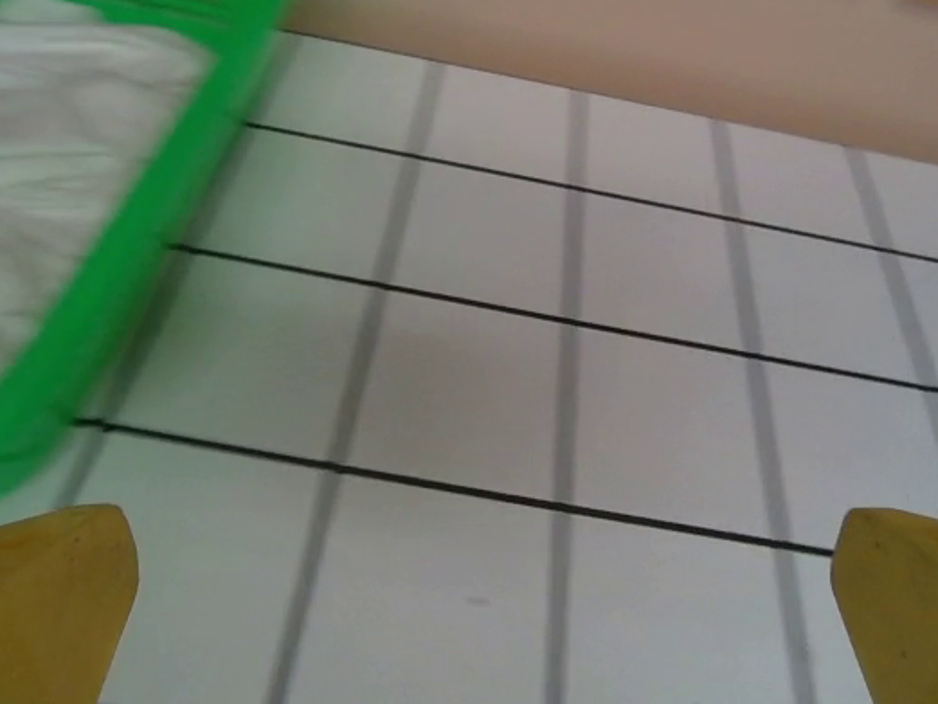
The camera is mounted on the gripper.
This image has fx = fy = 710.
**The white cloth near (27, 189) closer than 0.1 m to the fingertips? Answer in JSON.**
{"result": false}

